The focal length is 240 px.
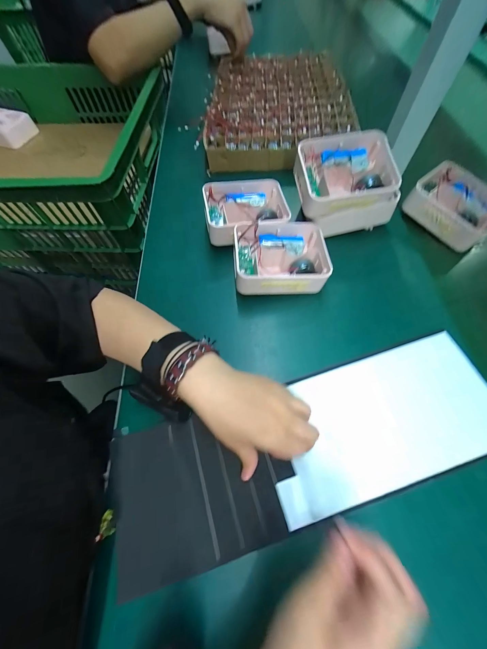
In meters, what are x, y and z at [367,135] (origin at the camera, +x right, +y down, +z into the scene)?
(0.174, -0.265, 0.342)

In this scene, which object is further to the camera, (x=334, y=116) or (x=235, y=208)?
(x=334, y=116)

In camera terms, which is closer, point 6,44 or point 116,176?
point 116,176

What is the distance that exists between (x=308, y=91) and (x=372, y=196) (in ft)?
1.202

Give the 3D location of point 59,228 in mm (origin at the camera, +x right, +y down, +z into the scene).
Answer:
(-360, -187, 479)

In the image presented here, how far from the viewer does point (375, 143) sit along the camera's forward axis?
35.1cm

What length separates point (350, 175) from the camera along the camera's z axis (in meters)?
0.335

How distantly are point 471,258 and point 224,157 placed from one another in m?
0.452

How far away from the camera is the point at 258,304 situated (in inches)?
13.98

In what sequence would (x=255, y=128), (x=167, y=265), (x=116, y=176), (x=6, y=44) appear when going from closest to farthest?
(x=116, y=176) → (x=255, y=128) → (x=167, y=265) → (x=6, y=44)

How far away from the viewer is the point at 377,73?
3.131 feet

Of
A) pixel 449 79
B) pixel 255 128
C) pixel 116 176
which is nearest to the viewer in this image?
pixel 449 79

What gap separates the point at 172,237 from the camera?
0.524 m

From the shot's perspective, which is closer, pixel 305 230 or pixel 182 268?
pixel 305 230

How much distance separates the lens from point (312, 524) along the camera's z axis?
0.789 feet

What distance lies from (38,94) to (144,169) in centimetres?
47.9

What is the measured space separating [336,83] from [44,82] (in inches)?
29.24

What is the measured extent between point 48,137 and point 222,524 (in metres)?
1.009

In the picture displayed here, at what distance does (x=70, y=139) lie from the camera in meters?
0.701

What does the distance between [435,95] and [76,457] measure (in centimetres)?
57.4

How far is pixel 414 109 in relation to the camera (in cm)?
32.1

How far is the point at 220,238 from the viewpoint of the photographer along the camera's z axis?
368 millimetres

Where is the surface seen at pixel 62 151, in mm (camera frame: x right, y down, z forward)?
(-528, -506, 712)
